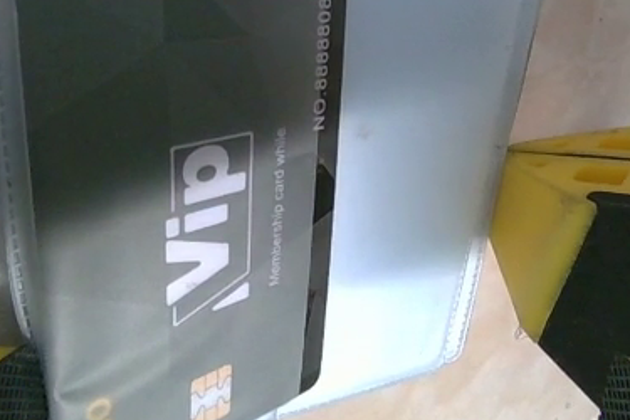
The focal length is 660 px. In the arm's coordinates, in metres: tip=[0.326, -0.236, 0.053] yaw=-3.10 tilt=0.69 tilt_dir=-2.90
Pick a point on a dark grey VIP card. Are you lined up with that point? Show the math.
Dark grey VIP card: pixel (182, 241)
Going straight down, the gripper lands at: (232, 309)
Gap right in the image ≈ -0.008 m
Gap up in the image ≈ 0.016 m
Image right, in the arm's axes = (cos(yaw), sin(yaw)) = (cos(-3.10), sin(-3.10)) = (-0.999, -0.042)
Image up, in the arm's axes = (-sin(yaw), cos(yaw)) = (0.042, -0.999)
Move = gap right × image right + gap up × image up = -0.008 × (-0.999, -0.042) + 0.016 × (0.042, -0.999) = (0.009, -0.016) m
New position = tip + move = (0.326, -0.236) + (0.009, -0.016) = (0.335, -0.252) m
Distance to move = √(0.009² + (-0.016)²) = 0.018 m
Lined up (within 0.02 m)? 0.018 < 0.02, so yes
